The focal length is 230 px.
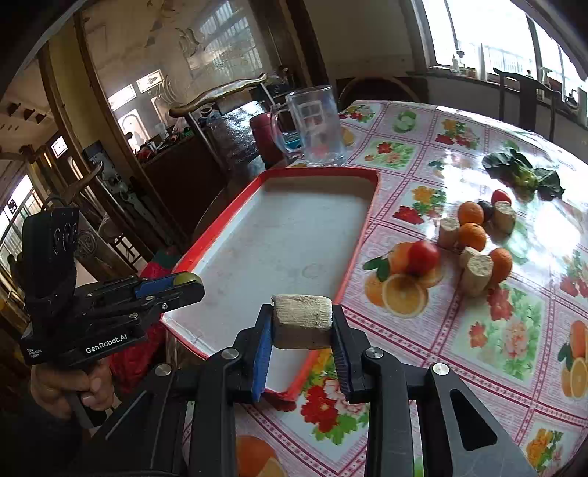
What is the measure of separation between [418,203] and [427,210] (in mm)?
19

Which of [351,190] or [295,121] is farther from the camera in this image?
[295,121]

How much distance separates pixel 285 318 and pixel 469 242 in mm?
205

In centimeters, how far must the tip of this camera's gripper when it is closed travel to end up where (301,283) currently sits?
10.4

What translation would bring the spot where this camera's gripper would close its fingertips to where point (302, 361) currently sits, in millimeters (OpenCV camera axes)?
(1, 56, 47)

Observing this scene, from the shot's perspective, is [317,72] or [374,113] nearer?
[374,113]

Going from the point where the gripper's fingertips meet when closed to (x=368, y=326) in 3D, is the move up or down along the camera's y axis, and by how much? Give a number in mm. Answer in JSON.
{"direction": "down", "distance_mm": 28}

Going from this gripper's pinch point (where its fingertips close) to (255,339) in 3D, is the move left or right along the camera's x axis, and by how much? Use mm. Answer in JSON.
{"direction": "left", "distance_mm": 19}

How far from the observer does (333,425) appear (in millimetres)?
134

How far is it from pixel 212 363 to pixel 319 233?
22.6cm

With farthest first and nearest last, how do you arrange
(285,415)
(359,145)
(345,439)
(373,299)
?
(359,145)
(373,299)
(285,415)
(345,439)

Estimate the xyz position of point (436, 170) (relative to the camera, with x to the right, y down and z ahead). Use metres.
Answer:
(0.226, -0.136, 0.308)

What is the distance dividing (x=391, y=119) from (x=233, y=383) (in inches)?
21.33

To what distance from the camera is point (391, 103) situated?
430 millimetres

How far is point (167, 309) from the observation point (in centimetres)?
15.0

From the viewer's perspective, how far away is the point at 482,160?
11.13 inches

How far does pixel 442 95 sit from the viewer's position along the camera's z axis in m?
1.022

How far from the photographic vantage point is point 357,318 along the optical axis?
0.629 ft

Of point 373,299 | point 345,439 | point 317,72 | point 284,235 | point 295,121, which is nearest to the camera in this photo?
point 345,439

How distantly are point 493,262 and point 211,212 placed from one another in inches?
19.58

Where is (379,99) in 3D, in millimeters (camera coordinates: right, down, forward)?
(614, -1180, 1368)

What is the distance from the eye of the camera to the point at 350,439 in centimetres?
12.2

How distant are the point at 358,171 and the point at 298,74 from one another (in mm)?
1514

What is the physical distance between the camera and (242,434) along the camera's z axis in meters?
0.141

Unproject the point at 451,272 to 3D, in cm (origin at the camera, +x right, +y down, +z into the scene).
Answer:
(15.3, 2.0, 19.2)

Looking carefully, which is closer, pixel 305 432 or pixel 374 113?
pixel 305 432

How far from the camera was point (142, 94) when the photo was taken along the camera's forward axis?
3.036m
